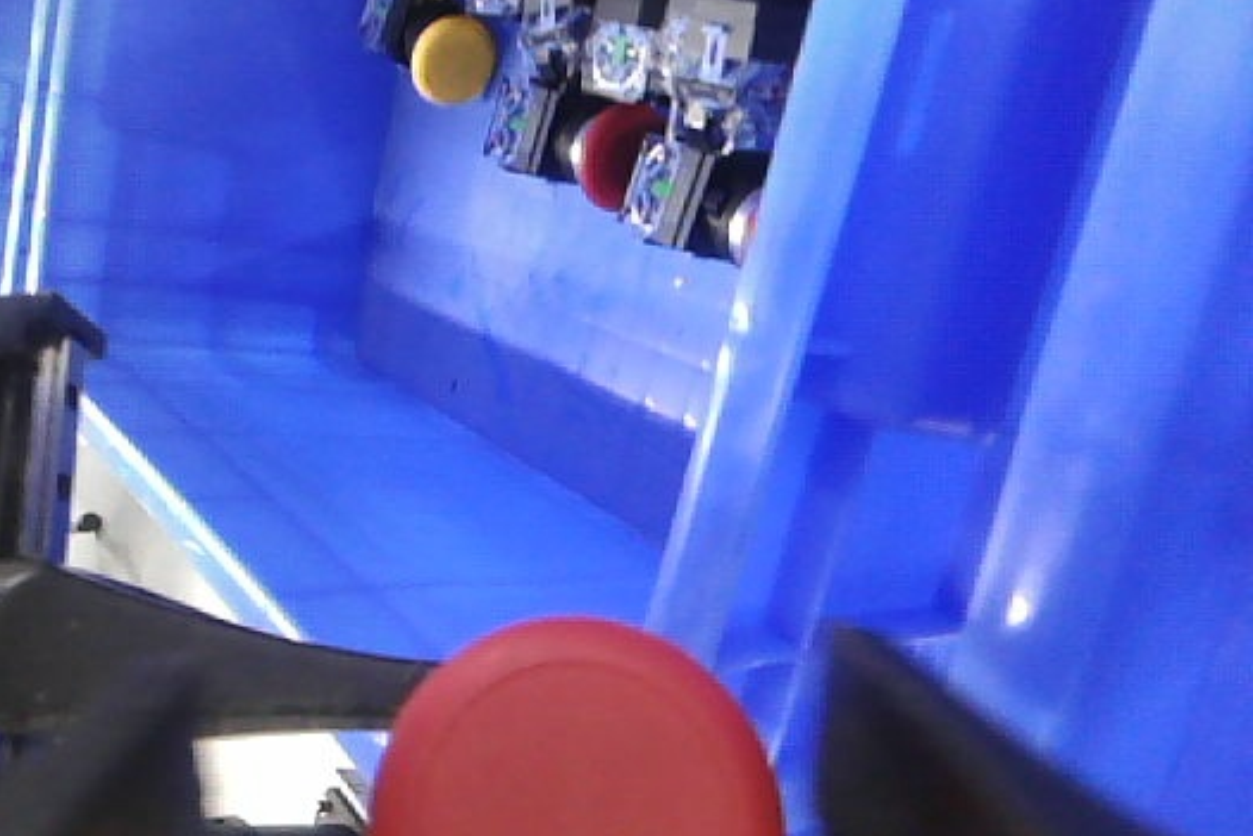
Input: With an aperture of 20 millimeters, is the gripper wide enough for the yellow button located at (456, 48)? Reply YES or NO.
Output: NO.
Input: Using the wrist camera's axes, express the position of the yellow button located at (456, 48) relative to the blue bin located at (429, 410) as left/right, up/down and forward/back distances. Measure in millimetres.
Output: right by 14, up by 156, back by 43
